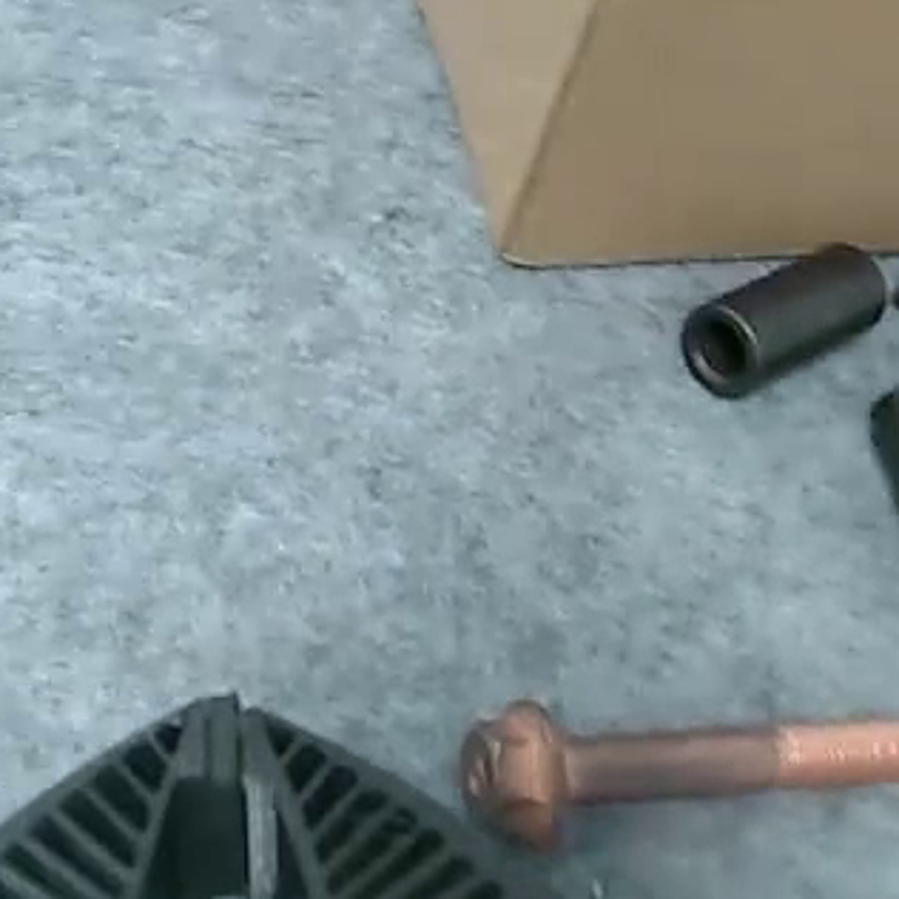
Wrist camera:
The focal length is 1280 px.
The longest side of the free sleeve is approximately 3.9 centimeters.
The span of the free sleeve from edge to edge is 1.7 centimeters.
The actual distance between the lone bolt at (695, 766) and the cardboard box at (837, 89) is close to 11.6 centimeters.
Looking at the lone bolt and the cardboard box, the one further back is the cardboard box.
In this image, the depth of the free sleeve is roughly 22.5 centimeters.
